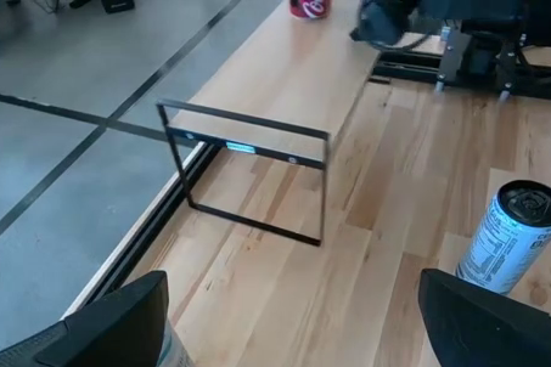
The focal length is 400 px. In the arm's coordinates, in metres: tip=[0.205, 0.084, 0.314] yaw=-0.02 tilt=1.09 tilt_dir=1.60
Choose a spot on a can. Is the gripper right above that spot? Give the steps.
Can: at (522, 220)
Spot straight below the gripper: below the picture
Offset right in the picture: about 0.193 m
Offset up in the picture: about 0.160 m
Picture right, in the arm's axes = (cos(yaw), sin(yaw)) = (cos(-0.02), sin(-0.02)) = (1.000, -0.020)
Picture up, in the arm's axes = (-sin(yaw), cos(yaw)) = (0.020, 1.000)
Move = offset right * picture right + offset up * picture up = 0.193 * (1.000, -0.020) + 0.160 * (0.020, 1.000) = (0.196, 0.156) m
New position = tip + move = (0.205, 0.084) + (0.196, 0.156) = (0.401, 0.240) m
Length of the move = sqrt(0.196^2 + 0.156^2) = 0.251 m
Lined up (within 0.02 m)? 0.251 >= 0.02, so no
